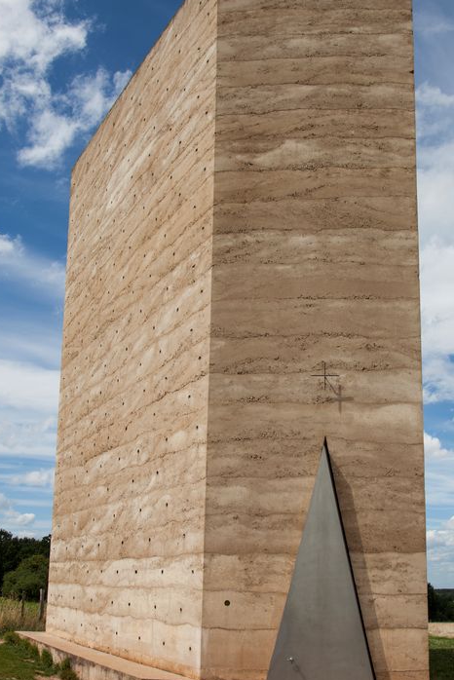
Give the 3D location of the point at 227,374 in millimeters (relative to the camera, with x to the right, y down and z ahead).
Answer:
(9, 473, 11649)

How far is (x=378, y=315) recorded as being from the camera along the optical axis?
11522mm

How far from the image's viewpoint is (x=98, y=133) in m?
20.9

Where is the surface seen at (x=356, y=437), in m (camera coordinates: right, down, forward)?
(1.71, 1.29, 11.16)

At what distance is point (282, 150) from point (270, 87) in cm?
108

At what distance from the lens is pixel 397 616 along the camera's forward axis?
10.6m

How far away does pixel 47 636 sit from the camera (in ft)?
63.1

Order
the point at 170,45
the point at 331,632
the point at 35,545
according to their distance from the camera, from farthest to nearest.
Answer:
1. the point at 35,545
2. the point at 170,45
3. the point at 331,632

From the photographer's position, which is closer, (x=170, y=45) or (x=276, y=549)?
(x=276, y=549)

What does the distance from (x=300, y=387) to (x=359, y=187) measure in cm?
303

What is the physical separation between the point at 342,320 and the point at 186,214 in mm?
3460

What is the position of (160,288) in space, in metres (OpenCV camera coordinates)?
(-1.15, -0.89, 14.58)

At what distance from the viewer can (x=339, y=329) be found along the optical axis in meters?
11.5

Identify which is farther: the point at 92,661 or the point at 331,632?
the point at 92,661

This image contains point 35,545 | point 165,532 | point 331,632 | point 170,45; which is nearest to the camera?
point 331,632

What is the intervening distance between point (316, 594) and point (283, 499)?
125cm

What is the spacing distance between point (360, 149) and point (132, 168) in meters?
6.68

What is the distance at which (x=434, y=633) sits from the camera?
3300cm

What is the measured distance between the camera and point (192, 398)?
12270mm

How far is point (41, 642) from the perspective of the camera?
682 inches

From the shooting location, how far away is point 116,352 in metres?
17.3

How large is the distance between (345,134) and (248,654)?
7.25 meters

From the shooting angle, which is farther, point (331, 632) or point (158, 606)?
point (158, 606)
